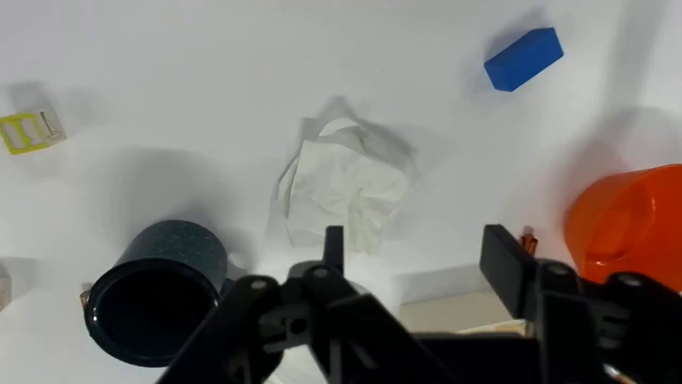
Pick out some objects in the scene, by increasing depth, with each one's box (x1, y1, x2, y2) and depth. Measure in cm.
- yellow and clear plastic object: [0, 110, 66, 155]; 31.2 cm
- blue rectangular block: [484, 28, 564, 92]; 36.5 cm
- small beige object: [0, 277, 11, 311]; 37.2 cm
- white crumpled tissue: [278, 118, 418, 254]; 39.0 cm
- orange plastic cup: [564, 164, 682, 292]; 48.1 cm

